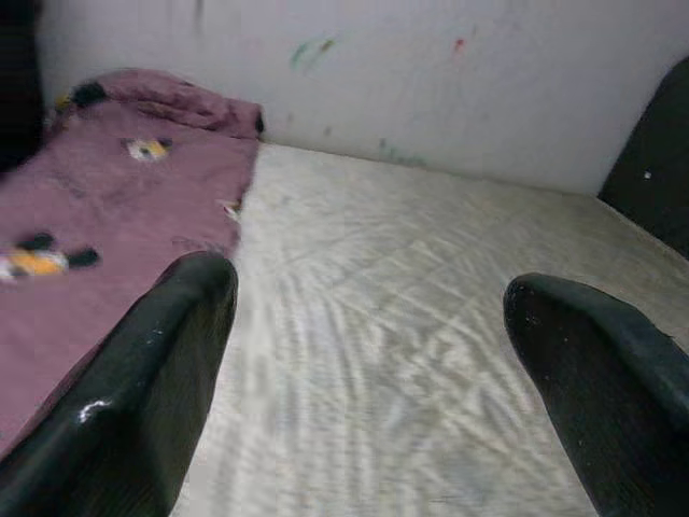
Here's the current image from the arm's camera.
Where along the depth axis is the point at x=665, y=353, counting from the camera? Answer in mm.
That's 64 mm.
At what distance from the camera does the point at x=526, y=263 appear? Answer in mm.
It's about 1010 mm away.
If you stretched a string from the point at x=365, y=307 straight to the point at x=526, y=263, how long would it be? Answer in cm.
47.5 cm or so.
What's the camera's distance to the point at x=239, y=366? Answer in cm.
Estimated at 57.7 cm.
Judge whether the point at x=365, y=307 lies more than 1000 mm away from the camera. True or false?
False
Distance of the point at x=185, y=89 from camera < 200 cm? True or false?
True
